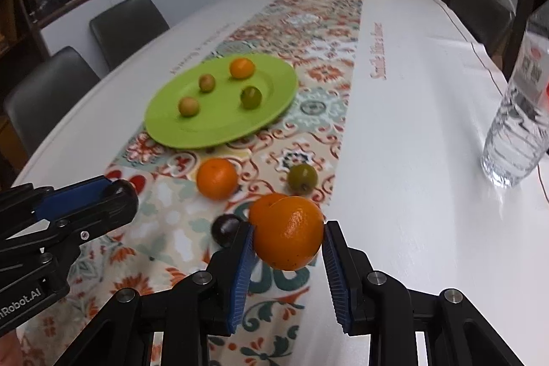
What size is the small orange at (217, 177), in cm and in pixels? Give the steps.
Actual span ≈ 3.8 cm
Opposite edges: (217, 158), (217, 200)
Span in the image = 200 - 158 = 42 px
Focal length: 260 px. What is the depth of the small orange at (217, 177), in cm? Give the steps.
Depth = focal length × actual span / span in the image = 260 × 3.8 / 42 = 23.5 cm
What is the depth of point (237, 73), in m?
0.37
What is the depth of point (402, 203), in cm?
21.9
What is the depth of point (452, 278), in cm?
16.4
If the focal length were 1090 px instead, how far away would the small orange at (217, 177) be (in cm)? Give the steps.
Depth = focal length × actual span / span in the image = 1090 × 3.8 / 42 = 98.6 cm
